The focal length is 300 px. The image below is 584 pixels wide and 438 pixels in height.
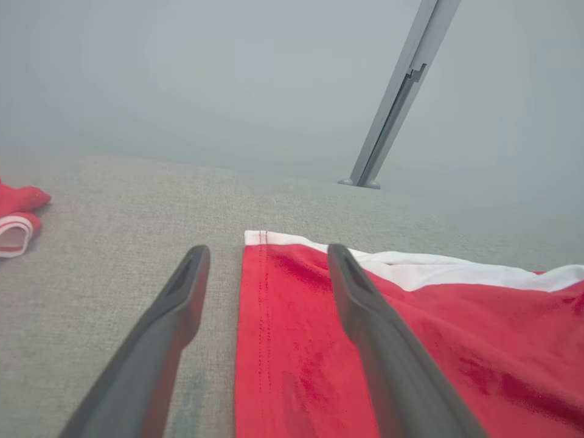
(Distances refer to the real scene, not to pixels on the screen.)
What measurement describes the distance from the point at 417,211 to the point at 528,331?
0.19m

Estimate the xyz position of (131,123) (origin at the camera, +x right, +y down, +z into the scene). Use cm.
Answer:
(-30.4, -18.1, 55.5)

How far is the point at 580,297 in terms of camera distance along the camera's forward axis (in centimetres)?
23.7

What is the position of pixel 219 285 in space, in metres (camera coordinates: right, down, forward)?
(-0.050, 0.046, 0.202)

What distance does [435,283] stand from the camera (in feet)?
0.76

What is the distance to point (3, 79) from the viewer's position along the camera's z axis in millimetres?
467

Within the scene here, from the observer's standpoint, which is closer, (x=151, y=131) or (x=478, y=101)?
(x=151, y=131)

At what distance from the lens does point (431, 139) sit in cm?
70.6

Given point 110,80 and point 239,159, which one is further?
point 239,159

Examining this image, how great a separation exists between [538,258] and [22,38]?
0.79 m

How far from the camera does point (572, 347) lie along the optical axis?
0.682 ft

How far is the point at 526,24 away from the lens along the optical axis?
58.4cm

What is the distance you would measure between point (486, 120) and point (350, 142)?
312mm

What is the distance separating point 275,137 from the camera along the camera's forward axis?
24.74 inches

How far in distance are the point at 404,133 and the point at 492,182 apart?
0.31 meters

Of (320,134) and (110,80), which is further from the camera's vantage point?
(320,134)

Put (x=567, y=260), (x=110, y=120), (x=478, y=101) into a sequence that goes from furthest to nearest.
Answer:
(x=478, y=101) > (x=110, y=120) > (x=567, y=260)

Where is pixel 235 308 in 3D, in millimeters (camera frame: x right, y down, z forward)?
(-36, 58, 190)

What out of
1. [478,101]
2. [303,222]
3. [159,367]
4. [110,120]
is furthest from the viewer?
[478,101]

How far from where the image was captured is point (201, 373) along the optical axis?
15.2 centimetres

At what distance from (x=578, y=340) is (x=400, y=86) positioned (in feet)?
1.78

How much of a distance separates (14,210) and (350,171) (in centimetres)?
63.1

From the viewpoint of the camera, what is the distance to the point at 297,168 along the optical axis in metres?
0.68
